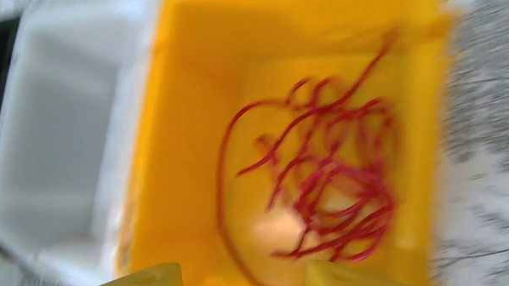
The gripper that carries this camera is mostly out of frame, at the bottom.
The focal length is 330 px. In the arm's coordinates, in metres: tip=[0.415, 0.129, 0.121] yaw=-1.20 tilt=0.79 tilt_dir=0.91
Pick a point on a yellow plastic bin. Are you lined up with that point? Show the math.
Yellow plastic bin: at (241, 36)
Spot straight below the gripper: (326, 249)
Error right in the picture ≈ -0.025 m
Error up in the picture ≈ 0.112 m
Picture right, in the arm's axes = (cos(yaw), sin(yaw)) = (cos(-1.20), sin(-1.20)) = (0.362, -0.932)
Picture up, in the arm's axes = (-sin(yaw), cos(yaw)) = (0.932, 0.362)
Move = error right · picture right + error up · picture up = -0.025 · (0.362, -0.932) + 0.112 · (0.932, 0.362) = (0.095, 0.064) m
New position = tip + move = (0.415, 0.129) + (0.095, 0.064) = (0.510, 0.193) m
Distance to move = √(0.095² + 0.064²) = 0.115 m
Lined up (within 0.02 m)? 0.115 ≥ 0.02, so no
